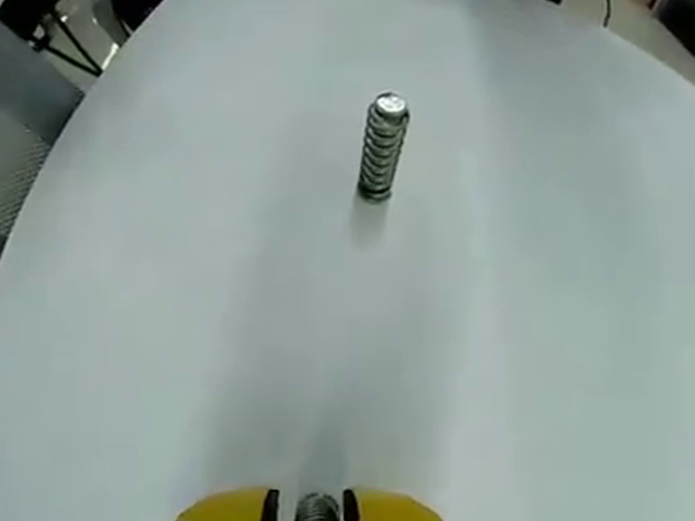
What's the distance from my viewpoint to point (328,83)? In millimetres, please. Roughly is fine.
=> 219 millimetres
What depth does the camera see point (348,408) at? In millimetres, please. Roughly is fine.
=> 142 millimetres
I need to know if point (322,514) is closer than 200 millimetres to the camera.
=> yes
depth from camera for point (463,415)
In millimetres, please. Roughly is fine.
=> 144 millimetres
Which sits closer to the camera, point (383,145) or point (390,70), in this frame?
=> point (383,145)
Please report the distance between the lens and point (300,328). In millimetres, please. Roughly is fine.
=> 155 millimetres
